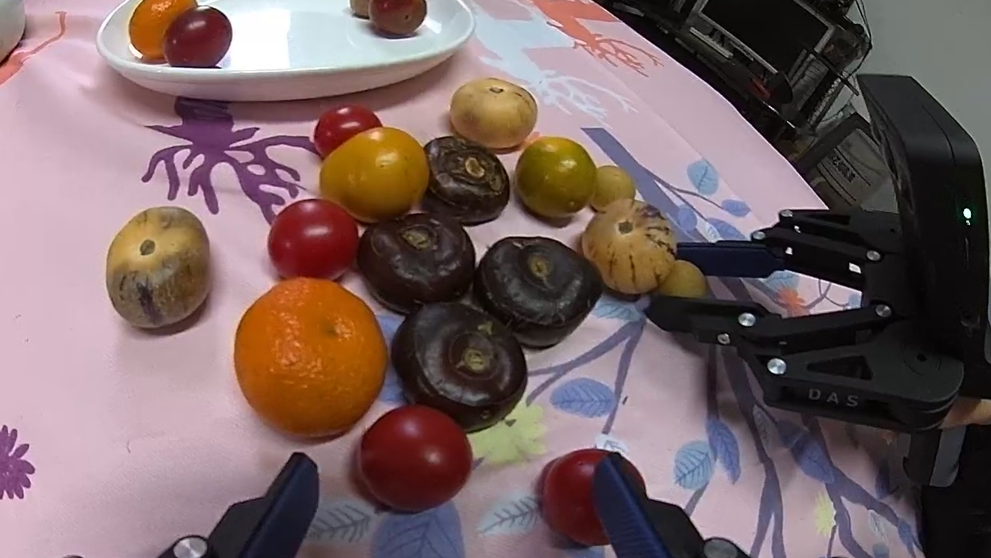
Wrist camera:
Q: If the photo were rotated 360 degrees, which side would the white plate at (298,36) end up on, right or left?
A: Left
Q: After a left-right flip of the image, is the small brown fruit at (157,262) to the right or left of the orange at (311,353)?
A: Right
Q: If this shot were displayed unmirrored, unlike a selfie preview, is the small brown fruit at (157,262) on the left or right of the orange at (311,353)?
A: Left
